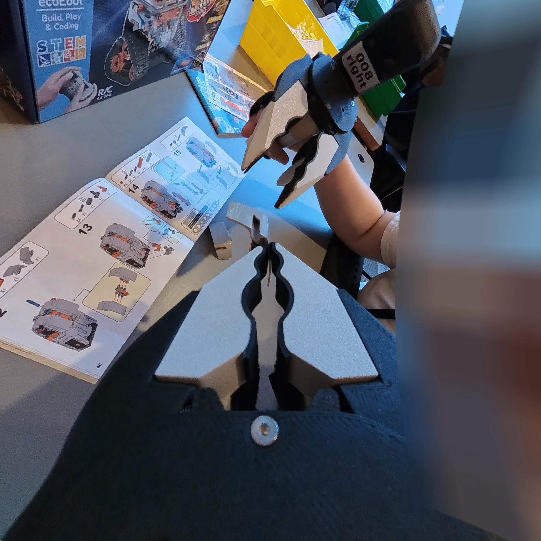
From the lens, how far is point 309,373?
0.220 feet

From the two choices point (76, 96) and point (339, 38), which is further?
point (339, 38)

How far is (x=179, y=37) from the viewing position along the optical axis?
319 mm

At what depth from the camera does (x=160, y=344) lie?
74 millimetres

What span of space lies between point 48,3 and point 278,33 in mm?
462

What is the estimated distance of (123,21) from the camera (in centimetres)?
23.5

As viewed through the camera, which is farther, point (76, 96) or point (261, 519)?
point (76, 96)

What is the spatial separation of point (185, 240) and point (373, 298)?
35.3cm

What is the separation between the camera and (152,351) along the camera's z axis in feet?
0.236

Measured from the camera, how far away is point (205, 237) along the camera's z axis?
13.13 inches

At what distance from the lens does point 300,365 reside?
69mm

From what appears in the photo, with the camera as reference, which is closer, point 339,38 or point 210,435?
point 210,435

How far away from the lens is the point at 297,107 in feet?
0.697

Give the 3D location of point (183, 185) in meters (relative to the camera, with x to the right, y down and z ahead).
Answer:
(-0.122, -0.120, 0.329)

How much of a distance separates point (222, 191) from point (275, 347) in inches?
10.12

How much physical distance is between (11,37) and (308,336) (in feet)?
1.024

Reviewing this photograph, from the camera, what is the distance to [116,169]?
10.97 inches

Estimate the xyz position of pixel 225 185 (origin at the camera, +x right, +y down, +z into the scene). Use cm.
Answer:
(-7.4, -13.8, 38.1)

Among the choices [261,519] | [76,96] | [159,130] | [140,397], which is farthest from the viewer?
[159,130]

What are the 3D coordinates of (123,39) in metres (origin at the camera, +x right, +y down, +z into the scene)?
(-0.160, -0.251, 0.252)

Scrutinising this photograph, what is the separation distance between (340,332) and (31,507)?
0.258 ft

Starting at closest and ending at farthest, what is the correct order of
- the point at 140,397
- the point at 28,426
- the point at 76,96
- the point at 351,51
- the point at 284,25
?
the point at 140,397, the point at 28,426, the point at 351,51, the point at 76,96, the point at 284,25

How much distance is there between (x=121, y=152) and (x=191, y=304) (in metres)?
0.308
